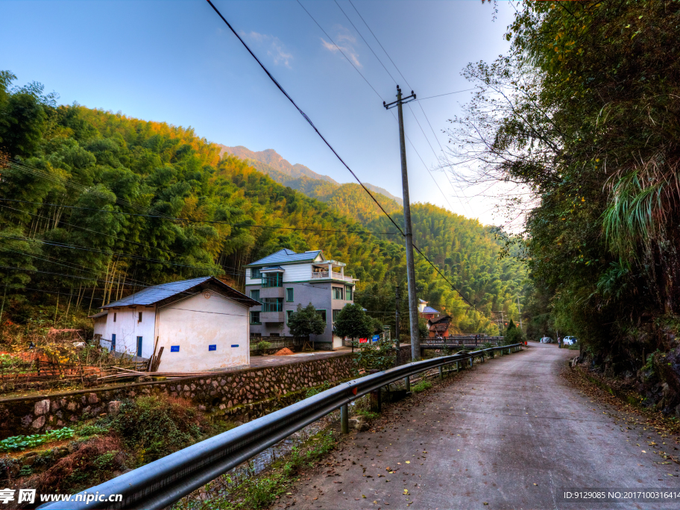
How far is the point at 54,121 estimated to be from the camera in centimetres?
2470

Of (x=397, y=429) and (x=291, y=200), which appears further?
(x=291, y=200)

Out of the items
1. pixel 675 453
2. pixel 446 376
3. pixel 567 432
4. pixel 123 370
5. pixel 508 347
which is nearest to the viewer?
pixel 675 453

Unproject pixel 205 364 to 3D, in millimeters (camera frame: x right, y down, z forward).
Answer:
(-5984, 4899, 15023)

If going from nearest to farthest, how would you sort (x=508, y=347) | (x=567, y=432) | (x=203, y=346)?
1. (x=567, y=432)
2. (x=203, y=346)
3. (x=508, y=347)

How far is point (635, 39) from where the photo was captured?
4152 mm

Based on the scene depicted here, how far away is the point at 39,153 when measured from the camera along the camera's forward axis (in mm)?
20499

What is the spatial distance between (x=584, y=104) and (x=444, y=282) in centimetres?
5814

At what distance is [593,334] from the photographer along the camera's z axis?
911 centimetres

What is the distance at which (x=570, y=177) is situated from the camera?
5913mm

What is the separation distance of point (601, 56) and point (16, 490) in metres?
11.4

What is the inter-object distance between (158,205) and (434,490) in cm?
2678

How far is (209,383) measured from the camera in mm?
12129

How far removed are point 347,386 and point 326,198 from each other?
1811cm

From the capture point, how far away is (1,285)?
16940mm

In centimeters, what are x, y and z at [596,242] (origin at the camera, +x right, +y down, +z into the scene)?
(464, -22, 595)

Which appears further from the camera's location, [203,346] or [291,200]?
[291,200]

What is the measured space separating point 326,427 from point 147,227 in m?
22.5

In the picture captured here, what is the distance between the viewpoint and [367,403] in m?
5.37

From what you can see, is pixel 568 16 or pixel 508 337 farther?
pixel 508 337

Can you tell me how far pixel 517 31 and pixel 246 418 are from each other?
13.8 metres

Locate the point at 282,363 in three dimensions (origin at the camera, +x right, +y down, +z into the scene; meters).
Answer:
(-2.75, 5.25, 16.25)

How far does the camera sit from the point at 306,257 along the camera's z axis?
20406 millimetres
